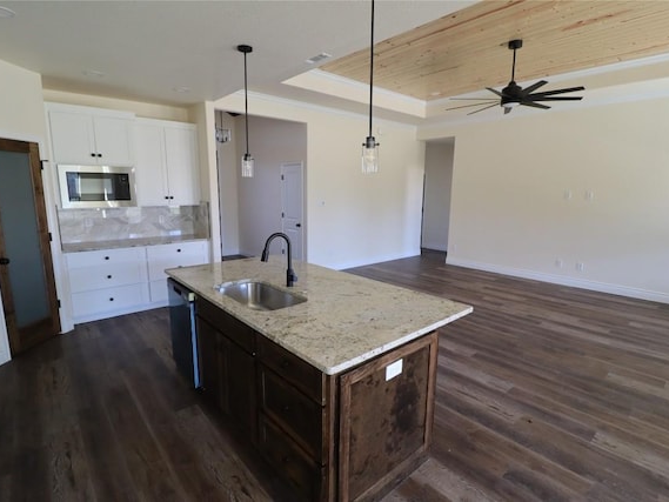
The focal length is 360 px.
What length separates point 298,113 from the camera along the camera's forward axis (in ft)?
18.6

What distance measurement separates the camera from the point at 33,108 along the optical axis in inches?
136

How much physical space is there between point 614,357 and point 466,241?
13.0ft

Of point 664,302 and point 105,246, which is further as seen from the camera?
point 664,302

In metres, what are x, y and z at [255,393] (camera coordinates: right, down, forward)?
(-0.44, 0.79, 1.97)

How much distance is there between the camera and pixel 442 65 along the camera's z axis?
4.68 m

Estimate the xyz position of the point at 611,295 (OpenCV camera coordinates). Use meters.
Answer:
(4.12, 0.66, 5.40)

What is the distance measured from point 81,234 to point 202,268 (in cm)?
252

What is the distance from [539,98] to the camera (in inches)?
153

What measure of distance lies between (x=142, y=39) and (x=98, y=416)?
2.80 meters

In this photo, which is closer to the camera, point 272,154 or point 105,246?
point 105,246

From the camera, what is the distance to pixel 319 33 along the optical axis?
267 centimetres

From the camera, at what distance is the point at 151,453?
7.00 ft

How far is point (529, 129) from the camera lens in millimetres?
6101

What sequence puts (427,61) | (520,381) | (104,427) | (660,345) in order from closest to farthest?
(104,427), (520,381), (660,345), (427,61)

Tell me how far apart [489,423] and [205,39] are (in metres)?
3.50

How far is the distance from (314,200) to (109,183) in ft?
10.0

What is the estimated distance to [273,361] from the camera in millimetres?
1771

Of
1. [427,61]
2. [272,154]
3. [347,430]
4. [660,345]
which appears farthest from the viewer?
[272,154]

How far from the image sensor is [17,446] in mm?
2167

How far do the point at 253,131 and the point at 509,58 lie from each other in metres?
4.71

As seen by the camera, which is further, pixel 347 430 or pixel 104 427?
pixel 104 427

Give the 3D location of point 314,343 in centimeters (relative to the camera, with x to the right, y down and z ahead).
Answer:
(-9, 41, 156)
